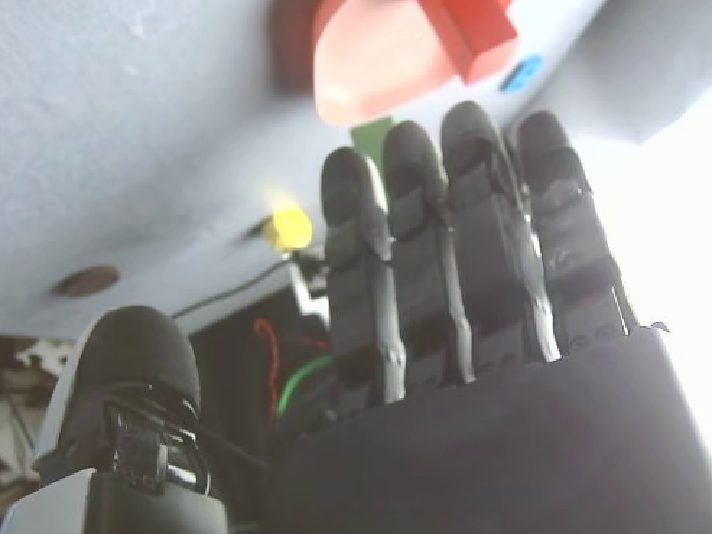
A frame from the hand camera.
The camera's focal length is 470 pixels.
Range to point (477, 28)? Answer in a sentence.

The depth is 27.5 centimetres.

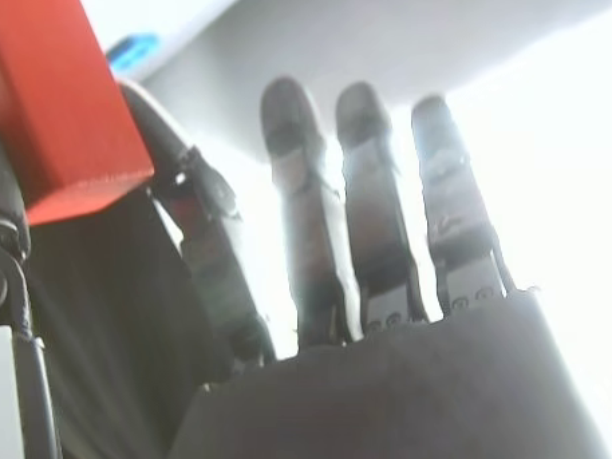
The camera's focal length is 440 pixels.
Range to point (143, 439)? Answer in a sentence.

The depth is 72.1 centimetres.

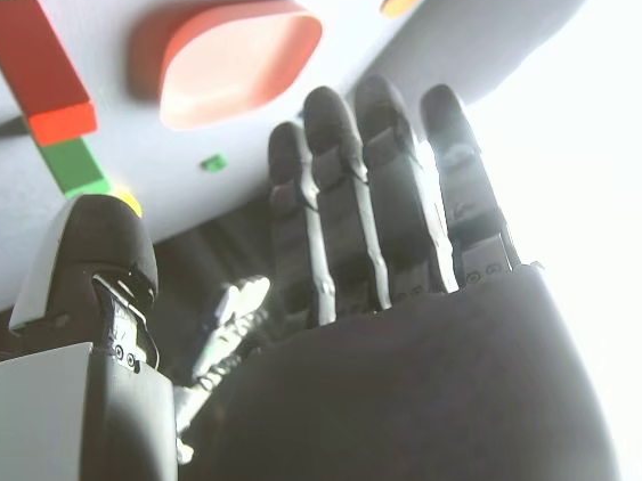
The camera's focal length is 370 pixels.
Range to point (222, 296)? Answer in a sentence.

The depth is 33.4 centimetres.

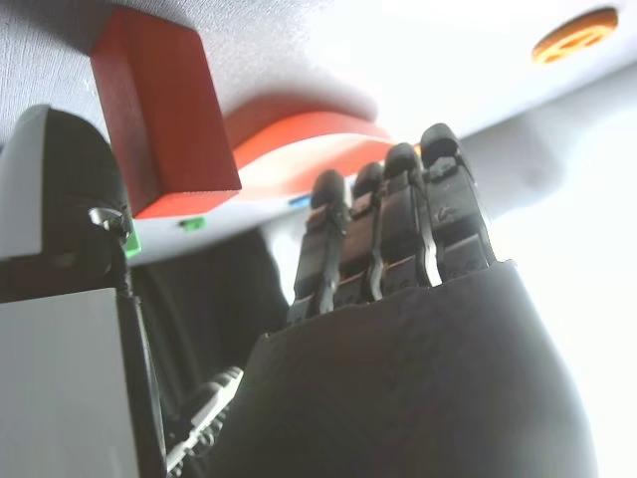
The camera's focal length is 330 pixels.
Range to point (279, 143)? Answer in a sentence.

The depth is 20.0 centimetres.

